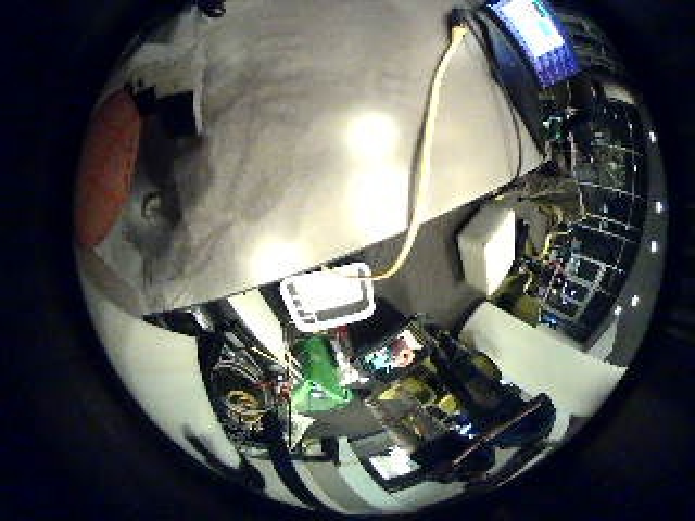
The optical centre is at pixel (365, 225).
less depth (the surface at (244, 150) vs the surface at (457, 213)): the surface at (244, 150)
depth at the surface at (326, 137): 3.5 in
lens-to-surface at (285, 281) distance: 21.9 in
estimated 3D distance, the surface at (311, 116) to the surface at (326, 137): 0.6 in
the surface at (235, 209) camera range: 2.9 in
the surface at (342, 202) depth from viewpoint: 3.9 in
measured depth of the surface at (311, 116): 3.3 in
